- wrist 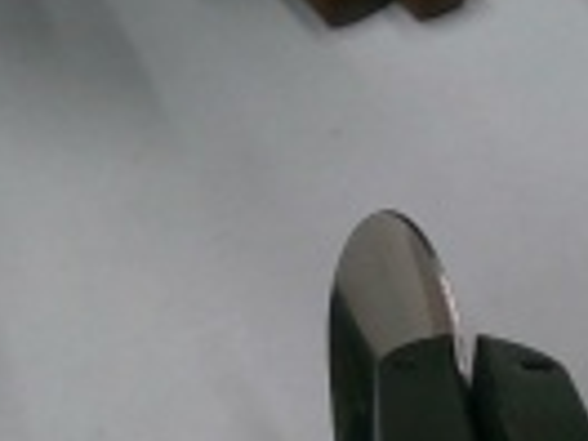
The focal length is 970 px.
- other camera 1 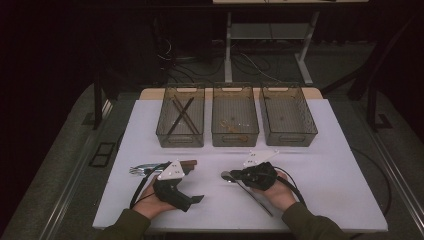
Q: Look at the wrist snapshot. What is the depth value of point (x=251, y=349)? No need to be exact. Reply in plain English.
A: The camera is 16 centimetres from point (x=251, y=349).
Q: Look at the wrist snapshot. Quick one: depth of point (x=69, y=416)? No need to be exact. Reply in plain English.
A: The depth is 16 centimetres.
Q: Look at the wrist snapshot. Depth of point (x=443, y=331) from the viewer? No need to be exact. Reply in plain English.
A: Depth: 11 centimetres.
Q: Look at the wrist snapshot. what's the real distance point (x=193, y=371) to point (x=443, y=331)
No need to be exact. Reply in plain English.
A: It comes to 7 centimetres.
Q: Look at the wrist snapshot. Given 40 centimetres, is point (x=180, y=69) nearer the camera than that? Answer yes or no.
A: Yes.
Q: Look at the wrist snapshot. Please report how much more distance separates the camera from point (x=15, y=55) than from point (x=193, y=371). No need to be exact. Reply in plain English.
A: That's about 6 centimetres.
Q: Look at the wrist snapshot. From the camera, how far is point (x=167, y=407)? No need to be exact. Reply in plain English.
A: Point (x=167, y=407) sits about 16 centimetres away.
